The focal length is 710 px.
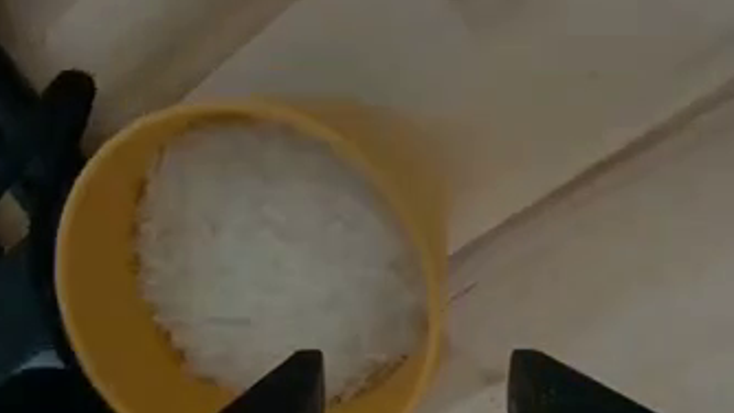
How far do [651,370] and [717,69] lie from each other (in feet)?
0.309

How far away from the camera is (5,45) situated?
23.9 centimetres

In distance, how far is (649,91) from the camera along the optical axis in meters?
0.202

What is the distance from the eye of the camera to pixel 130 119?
239 millimetres

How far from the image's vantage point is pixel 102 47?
0.763ft

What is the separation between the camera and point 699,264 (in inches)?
8.40

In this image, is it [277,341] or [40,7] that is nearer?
[277,341]

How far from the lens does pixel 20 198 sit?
9.16 inches

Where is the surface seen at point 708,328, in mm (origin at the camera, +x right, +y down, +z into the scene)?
(106, 38, 218)

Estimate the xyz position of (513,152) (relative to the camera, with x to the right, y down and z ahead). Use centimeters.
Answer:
(4.4, -1.6, 21.5)

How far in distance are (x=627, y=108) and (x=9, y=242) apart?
0.212m

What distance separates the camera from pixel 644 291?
0.718 ft

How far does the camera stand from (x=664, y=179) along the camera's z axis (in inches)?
8.20

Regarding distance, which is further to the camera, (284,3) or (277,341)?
(284,3)

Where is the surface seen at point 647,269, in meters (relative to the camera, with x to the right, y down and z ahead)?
(0.085, 0.019, 0.217)

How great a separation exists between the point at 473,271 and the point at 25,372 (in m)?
0.153

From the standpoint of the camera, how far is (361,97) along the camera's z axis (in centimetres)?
22.0

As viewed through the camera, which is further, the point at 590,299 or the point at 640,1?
the point at 590,299

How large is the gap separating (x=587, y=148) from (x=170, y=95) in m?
0.131

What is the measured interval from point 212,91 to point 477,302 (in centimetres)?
10.9

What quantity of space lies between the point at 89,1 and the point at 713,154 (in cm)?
19.4
